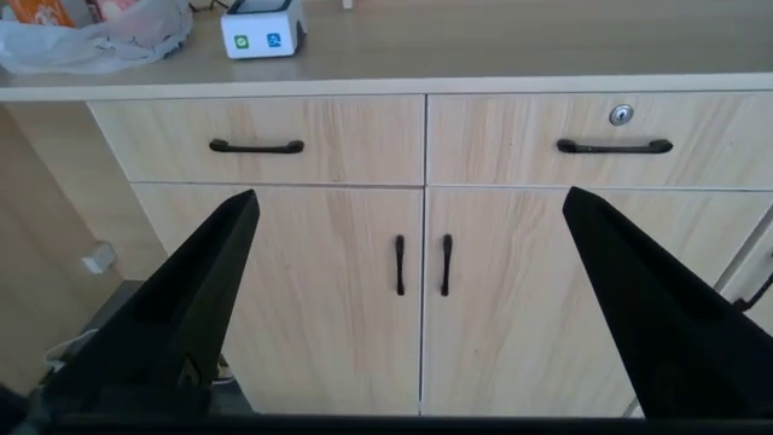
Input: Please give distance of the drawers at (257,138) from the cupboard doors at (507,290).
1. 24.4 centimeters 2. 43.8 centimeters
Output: 2
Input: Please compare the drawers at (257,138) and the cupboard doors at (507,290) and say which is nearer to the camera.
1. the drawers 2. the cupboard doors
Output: 1
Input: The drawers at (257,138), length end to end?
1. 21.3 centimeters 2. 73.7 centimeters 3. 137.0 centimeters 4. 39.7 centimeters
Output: 4
